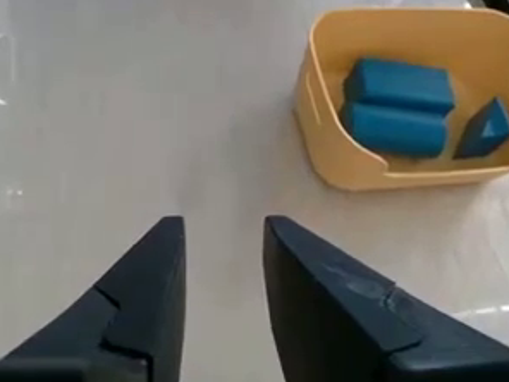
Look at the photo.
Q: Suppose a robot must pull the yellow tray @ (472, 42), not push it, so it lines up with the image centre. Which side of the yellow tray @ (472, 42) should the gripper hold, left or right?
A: left
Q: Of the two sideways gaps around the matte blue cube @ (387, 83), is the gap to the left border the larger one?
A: yes
